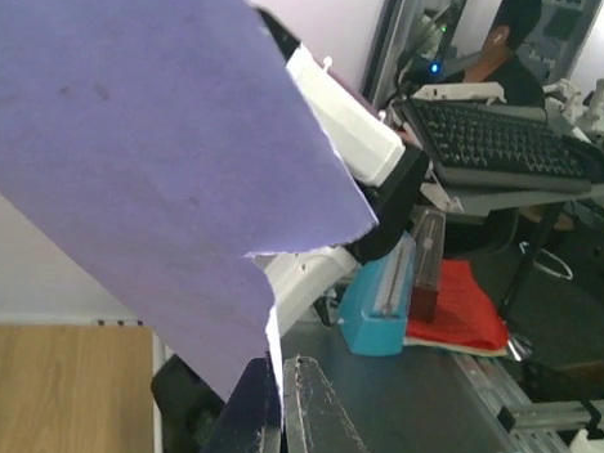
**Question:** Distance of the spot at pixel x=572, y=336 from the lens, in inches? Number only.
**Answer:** 101.7

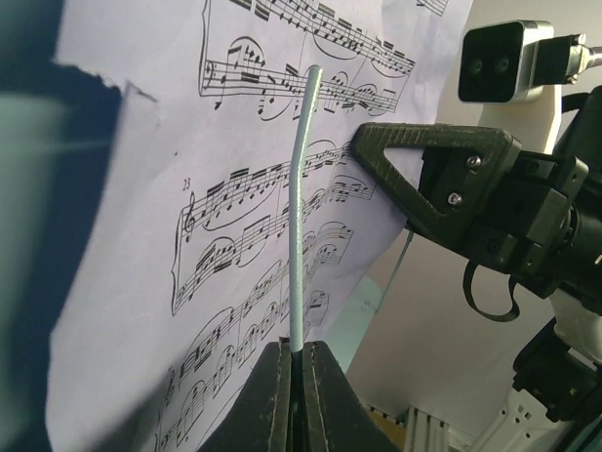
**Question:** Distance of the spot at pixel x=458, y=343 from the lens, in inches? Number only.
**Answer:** 31.4

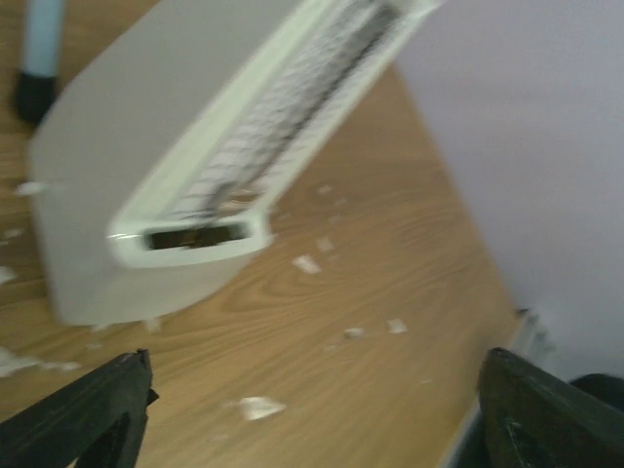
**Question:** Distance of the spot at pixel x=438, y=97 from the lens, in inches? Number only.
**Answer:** 26.5

